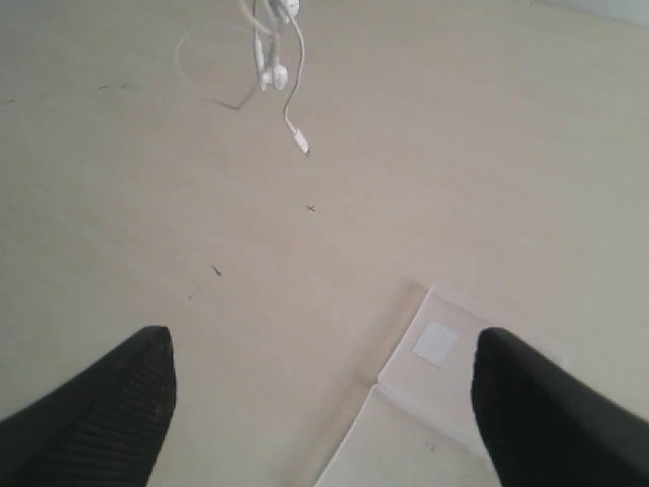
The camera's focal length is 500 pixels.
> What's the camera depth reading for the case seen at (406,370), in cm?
38.9
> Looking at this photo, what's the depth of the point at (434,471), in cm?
35.0
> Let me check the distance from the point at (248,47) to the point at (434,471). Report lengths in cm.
50.5
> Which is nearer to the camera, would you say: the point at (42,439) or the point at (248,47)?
point at (42,439)
